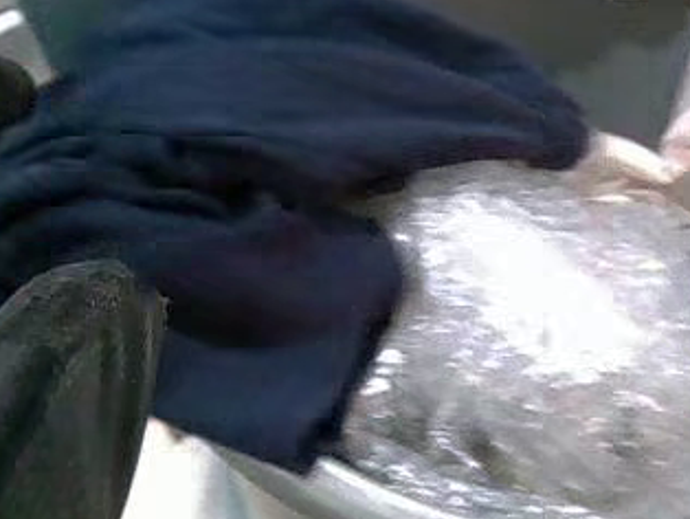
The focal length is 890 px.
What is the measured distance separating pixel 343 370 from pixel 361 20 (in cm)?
13.4

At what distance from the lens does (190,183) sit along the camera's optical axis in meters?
0.278

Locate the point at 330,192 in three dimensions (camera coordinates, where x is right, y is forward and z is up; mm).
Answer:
(-4, 280, 21)

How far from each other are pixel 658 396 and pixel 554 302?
0.135ft

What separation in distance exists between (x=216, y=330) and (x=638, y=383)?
0.397ft

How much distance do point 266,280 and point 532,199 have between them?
3.73 inches

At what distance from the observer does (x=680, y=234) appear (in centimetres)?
35.8

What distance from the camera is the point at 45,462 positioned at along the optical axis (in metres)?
0.070

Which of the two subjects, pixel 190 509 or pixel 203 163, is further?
pixel 190 509

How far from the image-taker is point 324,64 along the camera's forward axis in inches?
11.81

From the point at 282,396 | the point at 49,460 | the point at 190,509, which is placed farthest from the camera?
the point at 190,509

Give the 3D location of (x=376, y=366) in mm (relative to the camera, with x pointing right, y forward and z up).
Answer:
(9, 262, -32)

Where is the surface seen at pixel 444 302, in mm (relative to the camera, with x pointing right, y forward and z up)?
(30, 263, -13)

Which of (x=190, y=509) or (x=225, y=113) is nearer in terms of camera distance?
(x=225, y=113)

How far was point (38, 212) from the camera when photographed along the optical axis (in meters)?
0.278

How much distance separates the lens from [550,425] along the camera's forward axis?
0.798 feet

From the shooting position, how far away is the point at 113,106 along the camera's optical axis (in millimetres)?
295

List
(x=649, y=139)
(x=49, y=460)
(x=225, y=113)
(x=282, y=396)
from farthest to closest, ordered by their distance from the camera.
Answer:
(x=649, y=139) → (x=225, y=113) → (x=282, y=396) → (x=49, y=460)

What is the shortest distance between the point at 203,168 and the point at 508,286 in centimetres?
9.9

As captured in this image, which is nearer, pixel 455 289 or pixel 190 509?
pixel 455 289

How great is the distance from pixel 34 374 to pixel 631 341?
0.714 feet

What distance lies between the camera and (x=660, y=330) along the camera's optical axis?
0.273m

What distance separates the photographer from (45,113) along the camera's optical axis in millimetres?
312
